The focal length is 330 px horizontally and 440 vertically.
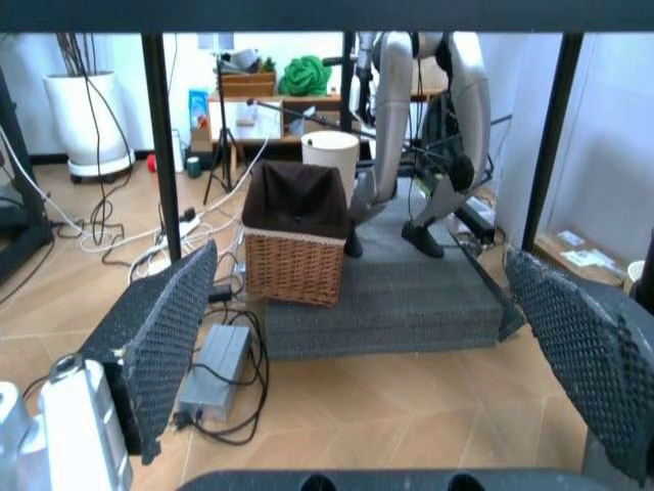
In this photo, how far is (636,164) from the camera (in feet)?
3.444

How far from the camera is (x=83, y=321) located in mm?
1178

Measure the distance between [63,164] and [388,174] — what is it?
261.9 cm

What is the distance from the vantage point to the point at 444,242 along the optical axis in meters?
1.376

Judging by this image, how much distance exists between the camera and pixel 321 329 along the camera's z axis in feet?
3.370

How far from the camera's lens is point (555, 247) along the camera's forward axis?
1.168 m

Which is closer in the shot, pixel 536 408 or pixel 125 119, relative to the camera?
pixel 536 408

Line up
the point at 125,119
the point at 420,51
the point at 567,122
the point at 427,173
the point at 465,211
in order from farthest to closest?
1. the point at 125,119
2. the point at 427,173
3. the point at 465,211
4. the point at 567,122
5. the point at 420,51

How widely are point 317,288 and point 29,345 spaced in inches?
38.48

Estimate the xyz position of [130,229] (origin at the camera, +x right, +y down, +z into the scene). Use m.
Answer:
(-1.012, -0.052, 1.708)

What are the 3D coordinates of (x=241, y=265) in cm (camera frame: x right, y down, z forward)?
(-35.8, 7.2, 142.7)

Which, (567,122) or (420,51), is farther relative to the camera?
(567,122)

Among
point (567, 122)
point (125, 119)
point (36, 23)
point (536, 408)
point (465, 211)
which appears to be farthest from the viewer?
point (125, 119)

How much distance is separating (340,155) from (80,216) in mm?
1504

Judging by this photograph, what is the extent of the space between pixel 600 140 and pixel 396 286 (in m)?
0.819

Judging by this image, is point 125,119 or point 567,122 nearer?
point 567,122

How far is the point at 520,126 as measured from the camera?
1534 millimetres

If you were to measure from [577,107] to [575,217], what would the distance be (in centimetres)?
30.8

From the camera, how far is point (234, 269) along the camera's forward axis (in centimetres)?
141.8

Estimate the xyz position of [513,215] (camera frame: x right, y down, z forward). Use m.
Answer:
(0.925, -0.101, 1.601)

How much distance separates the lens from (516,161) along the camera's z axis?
61.82 inches

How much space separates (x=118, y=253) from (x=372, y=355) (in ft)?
4.057

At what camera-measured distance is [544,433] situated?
868 mm
